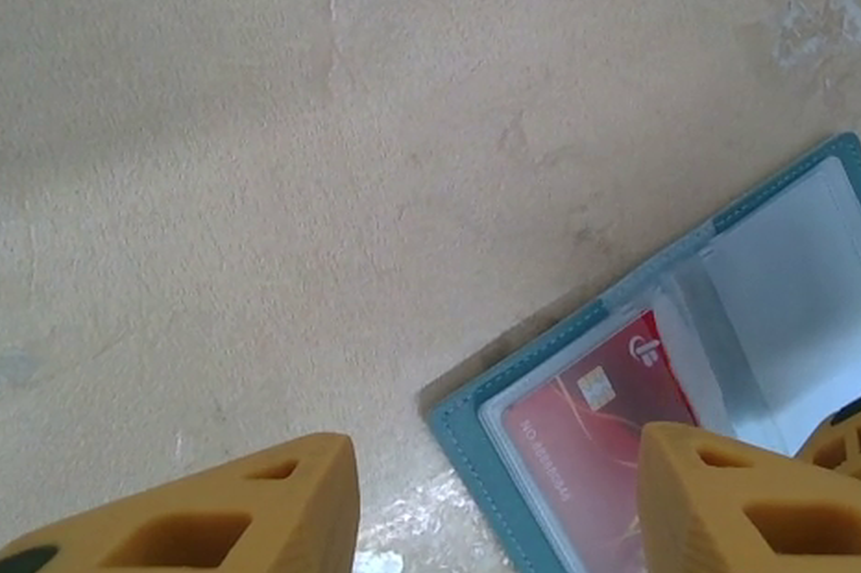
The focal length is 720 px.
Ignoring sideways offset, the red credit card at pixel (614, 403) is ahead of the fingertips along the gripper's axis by 3.7 inches.
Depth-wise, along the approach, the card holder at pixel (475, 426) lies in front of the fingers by 3.2 inches.
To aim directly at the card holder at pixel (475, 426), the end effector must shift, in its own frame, down.
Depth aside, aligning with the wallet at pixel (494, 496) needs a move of 0.0 inches right and 3.6 inches down.
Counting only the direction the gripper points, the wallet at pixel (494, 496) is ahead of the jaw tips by 2.9 inches.
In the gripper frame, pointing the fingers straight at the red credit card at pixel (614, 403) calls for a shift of 1.4 inches right and 3.0 inches down.
